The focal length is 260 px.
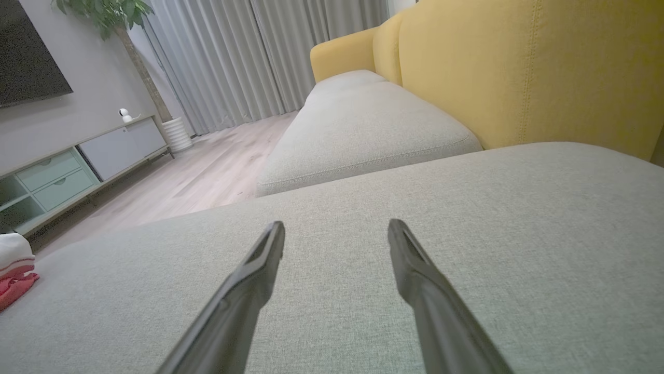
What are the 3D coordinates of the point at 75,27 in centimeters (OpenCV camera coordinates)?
(-240.9, -168.6, 222.9)

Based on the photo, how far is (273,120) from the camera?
3257 mm

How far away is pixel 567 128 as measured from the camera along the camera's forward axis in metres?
0.46

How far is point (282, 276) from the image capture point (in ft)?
0.81

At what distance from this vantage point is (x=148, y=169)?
8.812 feet

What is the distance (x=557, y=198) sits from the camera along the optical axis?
0.26 meters

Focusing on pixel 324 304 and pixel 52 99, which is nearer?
pixel 324 304

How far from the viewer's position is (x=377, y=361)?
0.548ft

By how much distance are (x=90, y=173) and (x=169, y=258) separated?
2299 mm

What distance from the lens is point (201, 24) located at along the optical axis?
3.06 m

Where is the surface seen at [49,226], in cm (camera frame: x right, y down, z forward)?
(-220.6, 14.7, 189.0)

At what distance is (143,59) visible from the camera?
295.6cm

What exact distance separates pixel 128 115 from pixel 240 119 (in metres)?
1.43

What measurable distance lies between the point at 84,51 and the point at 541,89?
11.577 ft

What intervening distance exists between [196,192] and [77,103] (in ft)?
5.41

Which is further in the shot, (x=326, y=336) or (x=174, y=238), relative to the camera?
(x=174, y=238)

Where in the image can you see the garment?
(12, 267)

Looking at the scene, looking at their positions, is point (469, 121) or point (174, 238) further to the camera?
point (469, 121)
